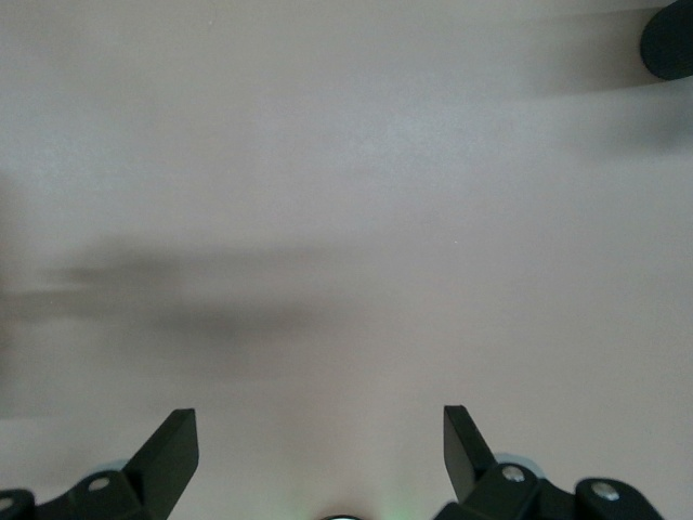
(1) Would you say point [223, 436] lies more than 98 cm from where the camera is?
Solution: No.
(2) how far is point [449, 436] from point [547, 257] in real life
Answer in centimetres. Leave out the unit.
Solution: 53.8
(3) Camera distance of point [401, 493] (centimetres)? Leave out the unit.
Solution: 69.5
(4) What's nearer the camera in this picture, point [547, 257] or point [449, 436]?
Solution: point [449, 436]
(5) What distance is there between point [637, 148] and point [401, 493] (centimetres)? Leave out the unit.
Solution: 64.5
